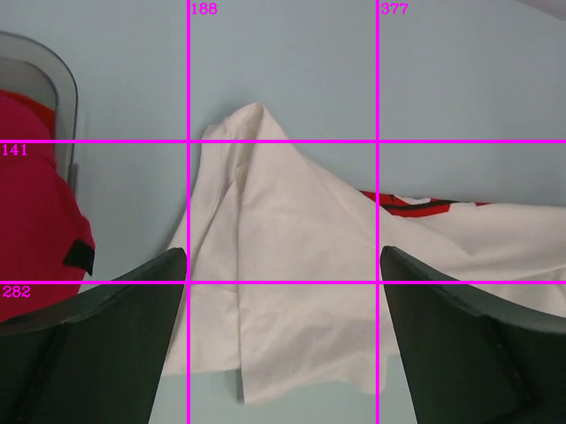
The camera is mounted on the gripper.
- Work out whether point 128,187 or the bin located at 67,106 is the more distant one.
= point 128,187
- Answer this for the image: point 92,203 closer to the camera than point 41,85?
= no
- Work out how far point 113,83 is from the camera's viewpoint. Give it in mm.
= 331
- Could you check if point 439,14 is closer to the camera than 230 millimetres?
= no
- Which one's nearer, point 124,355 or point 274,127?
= point 124,355
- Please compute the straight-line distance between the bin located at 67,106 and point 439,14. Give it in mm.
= 500
